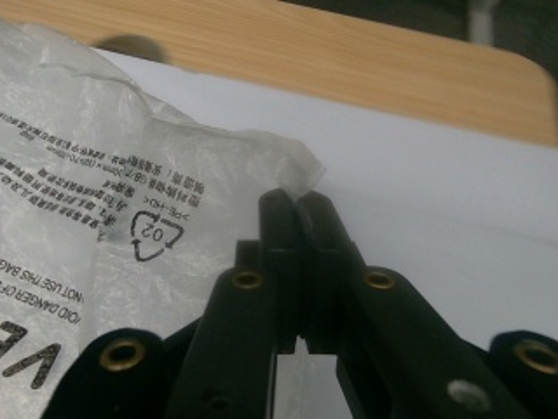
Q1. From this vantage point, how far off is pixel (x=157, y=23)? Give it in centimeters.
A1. Pixel (x=157, y=23) is at a depth of 22.6cm.

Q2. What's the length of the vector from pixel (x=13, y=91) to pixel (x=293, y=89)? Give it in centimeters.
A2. Measured in 3D, the distance from pixel (x=13, y=91) to pixel (x=293, y=89) is 14.0cm.

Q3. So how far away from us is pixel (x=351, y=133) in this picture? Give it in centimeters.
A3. The estimated depth of pixel (x=351, y=133) from the camera is 18.1cm.

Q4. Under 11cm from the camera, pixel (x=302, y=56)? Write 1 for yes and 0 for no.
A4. 0

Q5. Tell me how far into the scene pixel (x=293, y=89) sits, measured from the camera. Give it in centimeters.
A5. Seen from the camera, pixel (x=293, y=89) lies at a depth of 21.4cm.

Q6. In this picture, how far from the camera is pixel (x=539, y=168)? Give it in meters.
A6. From the lens, pixel (x=539, y=168) is about 0.188m away.

